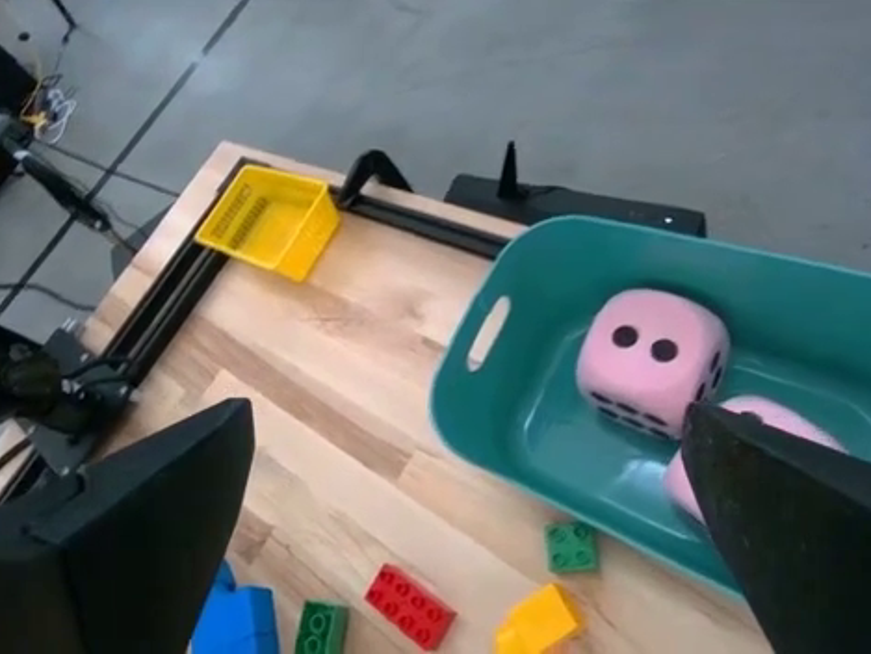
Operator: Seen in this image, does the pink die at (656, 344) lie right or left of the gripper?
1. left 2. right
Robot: 2
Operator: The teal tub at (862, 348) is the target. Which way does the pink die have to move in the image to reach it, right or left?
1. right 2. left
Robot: 1
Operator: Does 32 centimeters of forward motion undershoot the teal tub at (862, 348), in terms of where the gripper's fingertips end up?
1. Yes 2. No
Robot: 2
